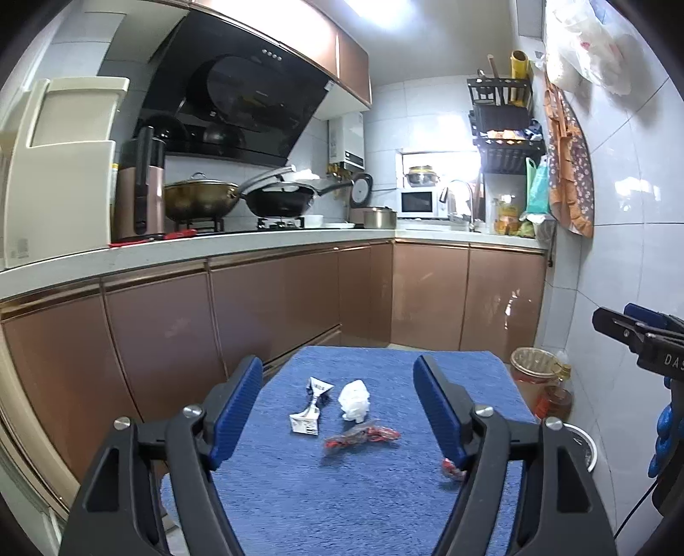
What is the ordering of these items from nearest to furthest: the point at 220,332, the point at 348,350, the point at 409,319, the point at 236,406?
the point at 236,406
the point at 220,332
the point at 348,350
the point at 409,319

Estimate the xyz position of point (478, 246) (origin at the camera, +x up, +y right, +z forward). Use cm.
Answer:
(22.4, 75.3, 125.5)

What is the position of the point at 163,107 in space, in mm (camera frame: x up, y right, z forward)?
(685, -664, 646)

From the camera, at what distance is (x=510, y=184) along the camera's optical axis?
148.9 cm

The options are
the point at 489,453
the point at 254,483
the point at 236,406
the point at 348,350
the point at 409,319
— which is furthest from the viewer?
the point at 409,319

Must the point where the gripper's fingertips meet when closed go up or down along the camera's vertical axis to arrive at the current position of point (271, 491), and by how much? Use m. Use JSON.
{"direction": "down", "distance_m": 0.257}

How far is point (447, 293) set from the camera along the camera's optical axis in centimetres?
140.0

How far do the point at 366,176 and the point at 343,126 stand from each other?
1.464 ft

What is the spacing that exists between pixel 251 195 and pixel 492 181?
5.353ft

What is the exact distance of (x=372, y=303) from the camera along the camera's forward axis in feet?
4.431

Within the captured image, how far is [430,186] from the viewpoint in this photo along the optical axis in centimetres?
185.3

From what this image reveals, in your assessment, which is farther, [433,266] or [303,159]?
[303,159]

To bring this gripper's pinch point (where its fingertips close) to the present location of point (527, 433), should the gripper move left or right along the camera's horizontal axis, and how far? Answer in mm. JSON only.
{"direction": "right", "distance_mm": 64}

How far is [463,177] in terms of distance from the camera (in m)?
1.725

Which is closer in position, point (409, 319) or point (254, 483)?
point (254, 483)

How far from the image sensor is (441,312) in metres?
1.438

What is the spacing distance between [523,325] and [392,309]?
815 mm

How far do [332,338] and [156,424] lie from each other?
100.7cm

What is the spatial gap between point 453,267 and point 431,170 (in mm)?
943

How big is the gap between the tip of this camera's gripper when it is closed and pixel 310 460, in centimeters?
32.9

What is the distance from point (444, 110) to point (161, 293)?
2.216 metres

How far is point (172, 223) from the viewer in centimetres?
75.4

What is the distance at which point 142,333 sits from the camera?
1.396 ft

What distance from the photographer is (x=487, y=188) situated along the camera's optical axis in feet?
5.235

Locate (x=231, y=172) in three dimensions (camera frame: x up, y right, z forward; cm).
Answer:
(57.8, -54.0, 114.9)

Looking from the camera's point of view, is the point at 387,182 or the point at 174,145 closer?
the point at 174,145

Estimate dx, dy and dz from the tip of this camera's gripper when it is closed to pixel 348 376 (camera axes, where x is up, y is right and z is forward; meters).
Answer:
(-0.180, 0.024, 0.483)
